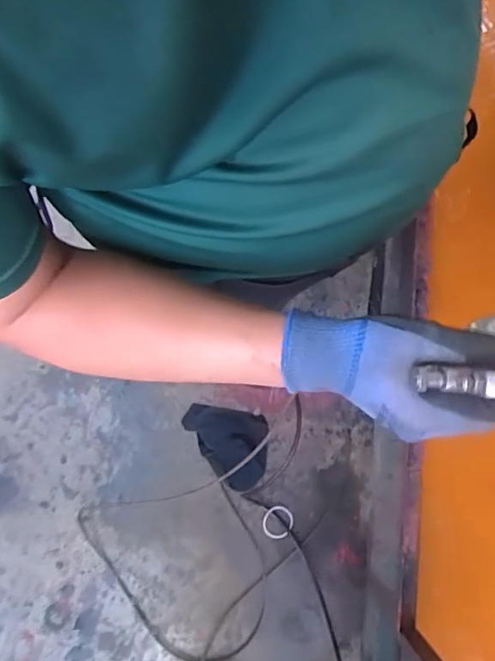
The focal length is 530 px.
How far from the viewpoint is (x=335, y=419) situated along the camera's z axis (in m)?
1.422

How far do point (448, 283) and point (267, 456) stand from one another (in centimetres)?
70.1

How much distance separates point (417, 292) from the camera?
1.031 metres

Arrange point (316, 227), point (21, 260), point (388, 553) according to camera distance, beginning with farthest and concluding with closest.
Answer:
point (388, 553) → point (316, 227) → point (21, 260)

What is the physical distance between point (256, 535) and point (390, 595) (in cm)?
48.0

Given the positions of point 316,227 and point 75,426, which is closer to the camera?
point 316,227

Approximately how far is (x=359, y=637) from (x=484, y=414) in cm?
127.6

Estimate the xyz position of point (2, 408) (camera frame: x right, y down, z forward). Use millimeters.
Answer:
(-732, 230, 1617)

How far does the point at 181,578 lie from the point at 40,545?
42.2cm

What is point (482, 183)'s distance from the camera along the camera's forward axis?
3.913 feet

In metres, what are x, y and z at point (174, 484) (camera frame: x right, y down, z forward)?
(-0.209, 0.441, 1.545)

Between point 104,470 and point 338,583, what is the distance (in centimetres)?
71.3

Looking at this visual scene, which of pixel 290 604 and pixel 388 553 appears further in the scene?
pixel 290 604

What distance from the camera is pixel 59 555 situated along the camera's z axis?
1.522m

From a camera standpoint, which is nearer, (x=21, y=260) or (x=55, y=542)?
(x=21, y=260)

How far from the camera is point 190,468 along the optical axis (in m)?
1.590

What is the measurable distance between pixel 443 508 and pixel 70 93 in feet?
3.623

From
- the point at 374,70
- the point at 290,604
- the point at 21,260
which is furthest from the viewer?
the point at 290,604

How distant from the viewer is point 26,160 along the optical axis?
247 millimetres

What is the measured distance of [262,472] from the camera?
59.53 inches

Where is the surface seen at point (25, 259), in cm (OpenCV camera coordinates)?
(-14.1, -4.5, 33.8)

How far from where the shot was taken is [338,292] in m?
1.484

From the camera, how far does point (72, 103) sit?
0.229 m
